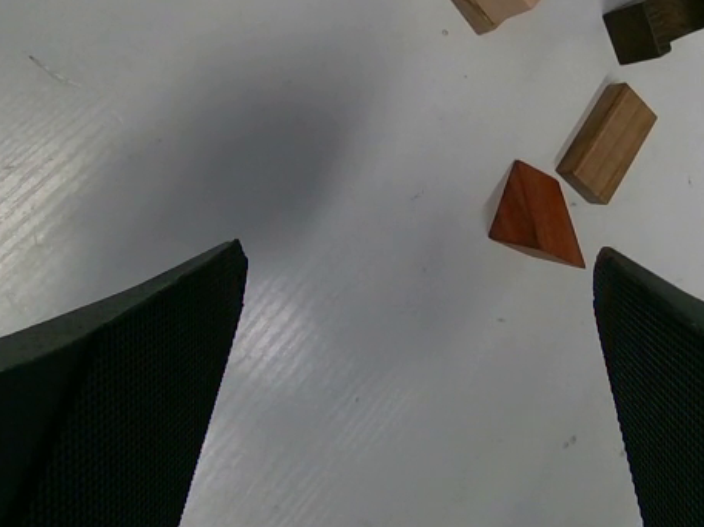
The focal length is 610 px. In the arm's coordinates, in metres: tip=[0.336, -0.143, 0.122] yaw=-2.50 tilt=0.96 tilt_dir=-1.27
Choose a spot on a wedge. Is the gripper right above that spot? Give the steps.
Wedge: at (535, 218)
Where the gripper would land: (307, 227)
Gap right in the picture ≈ 0.097 m
Gap up in the picture ≈ 0.004 m
Picture right, in the arm's axes = (cos(yaw), sin(yaw)) = (cos(-2.50), sin(-2.50)) = (-0.801, -0.598)
Picture up, in the arm's axes = (-sin(yaw), cos(yaw)) = (0.598, -0.801)
Move = gap right × picture right + gap up × picture up = 0.097 × (-0.801, -0.598) + 0.004 × (0.598, -0.801) = (-0.075, -0.061) m
Target = tip + move = (0.336, -0.143) + (-0.075, -0.061) = (0.261, -0.204) m
Distance to move = √((-0.075)² + (-0.061)²) = 0.097 m
Lined up (within 0.02 m)? 0.097 ≥ 0.02, so no
